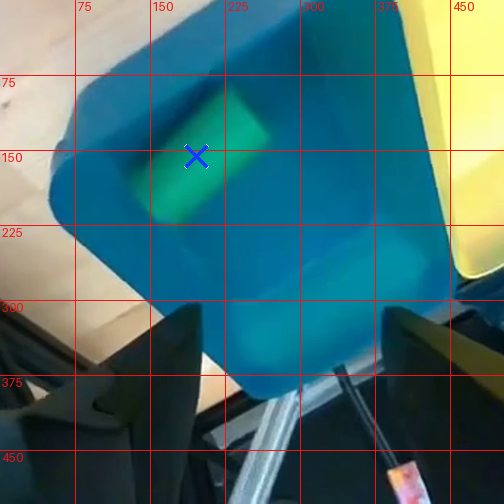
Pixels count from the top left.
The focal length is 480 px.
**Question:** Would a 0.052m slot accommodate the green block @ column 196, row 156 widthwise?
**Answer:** Yes.

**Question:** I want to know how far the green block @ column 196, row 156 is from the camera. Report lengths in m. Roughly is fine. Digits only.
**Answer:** 0.19

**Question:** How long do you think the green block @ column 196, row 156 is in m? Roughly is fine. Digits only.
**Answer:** 0.06

